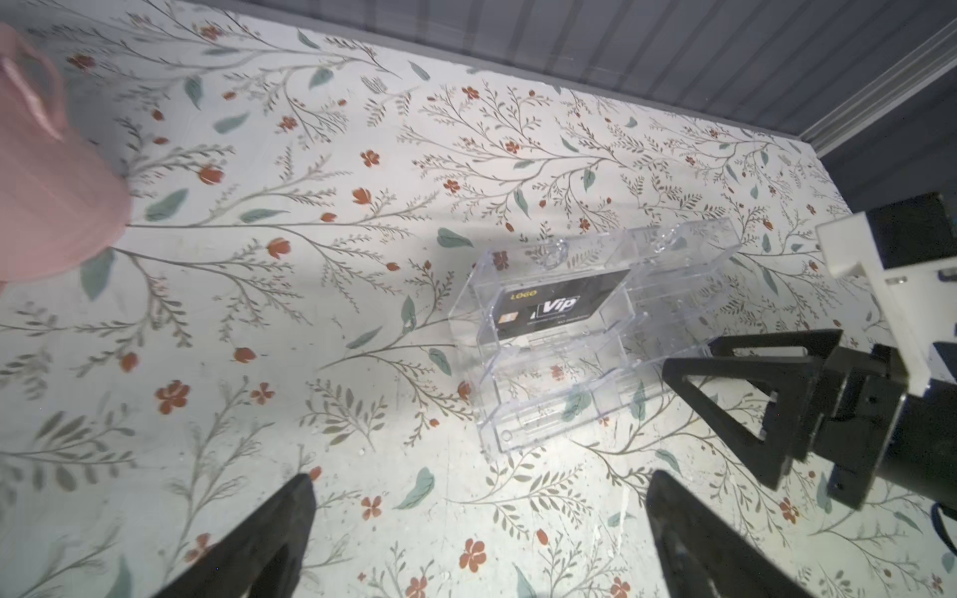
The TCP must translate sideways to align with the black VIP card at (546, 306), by 4.5 centimetres to the right.
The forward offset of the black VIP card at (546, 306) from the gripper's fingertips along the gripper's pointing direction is 13.6 centimetres.
